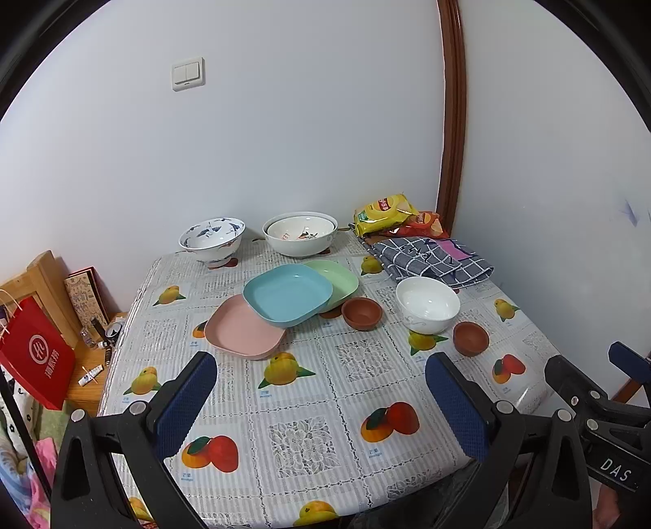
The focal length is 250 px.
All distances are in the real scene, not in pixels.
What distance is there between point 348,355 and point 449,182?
0.713 meters

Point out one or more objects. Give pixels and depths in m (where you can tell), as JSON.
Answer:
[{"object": "fruit-print tablecloth", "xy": [309, 390], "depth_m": 0.338}, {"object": "wooden side table", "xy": [83, 394]}, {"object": "pink plate", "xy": [244, 331], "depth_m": 0.425}, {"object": "green plate", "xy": [339, 280], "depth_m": 0.542}, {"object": "blue-patterned bowl", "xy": [212, 239]}, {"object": "blue plate", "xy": [286, 294], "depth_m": 0.455}]

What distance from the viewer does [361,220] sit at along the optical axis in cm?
68.3

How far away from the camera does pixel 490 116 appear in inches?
19.62

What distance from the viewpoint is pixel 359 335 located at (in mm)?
425

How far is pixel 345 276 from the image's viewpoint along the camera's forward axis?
1.760 ft

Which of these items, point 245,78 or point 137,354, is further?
point 245,78

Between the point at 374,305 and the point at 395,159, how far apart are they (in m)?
0.523

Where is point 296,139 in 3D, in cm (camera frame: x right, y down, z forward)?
(-7.1, -39.4, 60.5)

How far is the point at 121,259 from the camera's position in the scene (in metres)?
0.631

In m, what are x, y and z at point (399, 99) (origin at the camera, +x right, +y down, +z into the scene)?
(0.238, -0.561, 0.586)

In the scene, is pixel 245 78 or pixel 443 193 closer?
pixel 245 78

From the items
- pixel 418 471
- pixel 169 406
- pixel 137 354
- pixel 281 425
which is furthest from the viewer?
pixel 137 354

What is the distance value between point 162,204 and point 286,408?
2.101 ft

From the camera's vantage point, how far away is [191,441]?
257 millimetres

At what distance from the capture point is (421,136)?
67.1 centimetres

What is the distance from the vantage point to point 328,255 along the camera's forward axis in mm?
646

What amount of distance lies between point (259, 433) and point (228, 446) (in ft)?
0.153
